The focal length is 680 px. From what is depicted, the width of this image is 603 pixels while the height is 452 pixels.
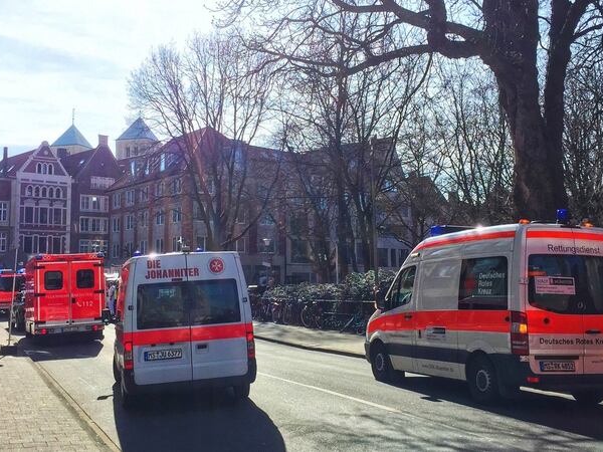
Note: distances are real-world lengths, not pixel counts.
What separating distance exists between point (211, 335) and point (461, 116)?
23.7 meters

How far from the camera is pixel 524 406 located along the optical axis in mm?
9546

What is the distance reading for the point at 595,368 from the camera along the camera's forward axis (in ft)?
29.9

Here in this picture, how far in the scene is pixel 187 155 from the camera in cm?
4114

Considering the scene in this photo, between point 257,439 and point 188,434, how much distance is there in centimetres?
98

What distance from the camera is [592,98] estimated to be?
69.5ft

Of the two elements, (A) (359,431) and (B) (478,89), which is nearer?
(A) (359,431)

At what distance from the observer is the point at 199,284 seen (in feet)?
32.9

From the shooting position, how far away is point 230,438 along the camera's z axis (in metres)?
7.69

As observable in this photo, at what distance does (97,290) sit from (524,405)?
50.3 ft

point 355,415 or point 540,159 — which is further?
point 540,159

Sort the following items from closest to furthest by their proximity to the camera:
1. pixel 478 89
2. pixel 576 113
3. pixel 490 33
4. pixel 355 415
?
pixel 355 415 → pixel 490 33 → pixel 576 113 → pixel 478 89

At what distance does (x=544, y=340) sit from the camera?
8.99 meters

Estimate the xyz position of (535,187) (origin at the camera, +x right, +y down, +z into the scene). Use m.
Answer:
(5.01, -0.83, 14.31)

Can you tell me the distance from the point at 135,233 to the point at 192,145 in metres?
38.8

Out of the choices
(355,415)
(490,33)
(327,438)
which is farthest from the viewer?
(490,33)

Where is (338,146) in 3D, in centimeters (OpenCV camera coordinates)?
(178, -387, 3280)

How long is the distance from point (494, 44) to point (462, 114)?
17.0 meters

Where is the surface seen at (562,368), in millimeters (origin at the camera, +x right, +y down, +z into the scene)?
(3524, 1923, 8988)

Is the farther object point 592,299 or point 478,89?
point 478,89

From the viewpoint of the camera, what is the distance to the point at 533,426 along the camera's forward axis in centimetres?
804

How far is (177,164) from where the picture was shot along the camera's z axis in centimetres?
4648

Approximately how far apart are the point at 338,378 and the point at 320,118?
2107 cm
